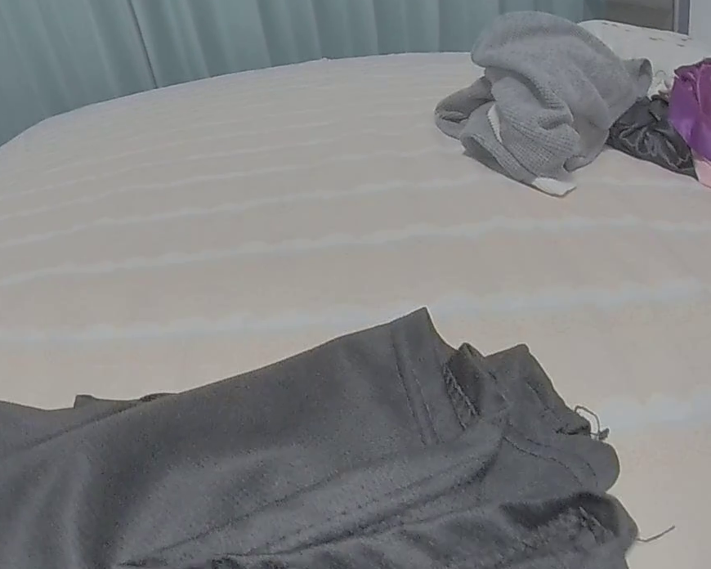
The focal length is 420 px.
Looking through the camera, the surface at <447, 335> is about 21 cm away.
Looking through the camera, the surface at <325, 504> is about 10 cm away.
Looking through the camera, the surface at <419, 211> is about 32 cm away.
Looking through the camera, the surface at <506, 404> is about 12 cm away.
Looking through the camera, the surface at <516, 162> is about 35 cm away.
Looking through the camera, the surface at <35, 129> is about 101 cm away.
